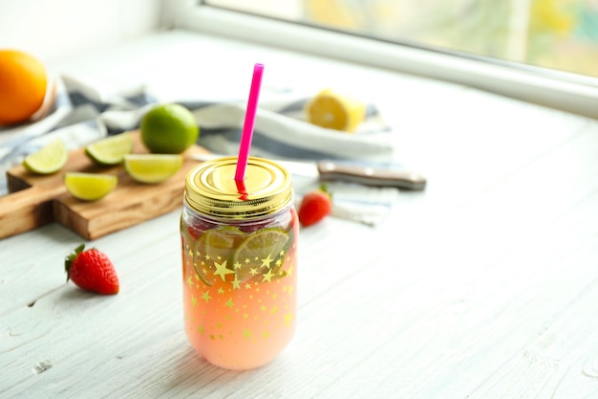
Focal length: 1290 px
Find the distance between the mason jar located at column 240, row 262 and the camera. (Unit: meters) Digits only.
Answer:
0.847
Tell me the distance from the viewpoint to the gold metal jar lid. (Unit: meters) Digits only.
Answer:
0.829
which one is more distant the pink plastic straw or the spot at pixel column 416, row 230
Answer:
spot at pixel column 416, row 230
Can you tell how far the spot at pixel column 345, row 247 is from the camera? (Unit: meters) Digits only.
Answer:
1.087
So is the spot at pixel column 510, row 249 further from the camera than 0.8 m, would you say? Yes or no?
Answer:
Yes.
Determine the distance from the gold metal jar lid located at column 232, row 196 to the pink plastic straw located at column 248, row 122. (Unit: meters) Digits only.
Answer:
0.051
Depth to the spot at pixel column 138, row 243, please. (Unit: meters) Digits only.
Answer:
1.092
